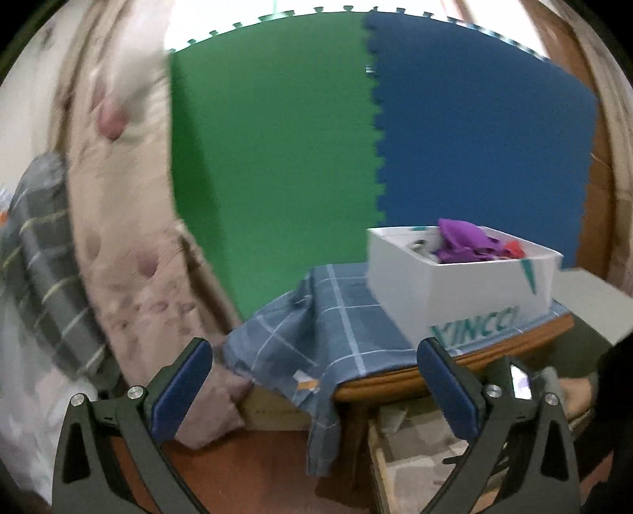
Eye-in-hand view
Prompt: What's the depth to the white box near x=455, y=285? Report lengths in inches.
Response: 9

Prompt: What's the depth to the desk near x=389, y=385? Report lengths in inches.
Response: 9

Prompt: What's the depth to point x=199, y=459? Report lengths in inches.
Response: 19

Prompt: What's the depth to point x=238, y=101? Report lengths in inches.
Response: 21

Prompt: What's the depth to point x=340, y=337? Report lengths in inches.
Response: 12

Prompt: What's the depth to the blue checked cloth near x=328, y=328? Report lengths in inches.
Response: 13

